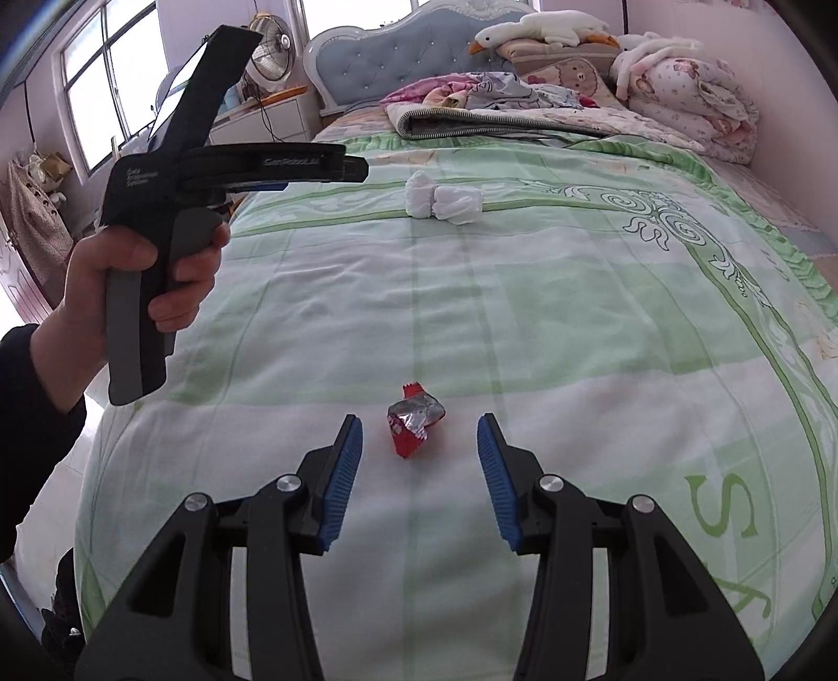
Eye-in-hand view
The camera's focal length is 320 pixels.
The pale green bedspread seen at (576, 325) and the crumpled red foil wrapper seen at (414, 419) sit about 127mm from each other.
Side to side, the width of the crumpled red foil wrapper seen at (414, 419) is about 29mm.
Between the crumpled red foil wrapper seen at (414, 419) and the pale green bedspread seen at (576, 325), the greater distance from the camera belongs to the pale green bedspread.
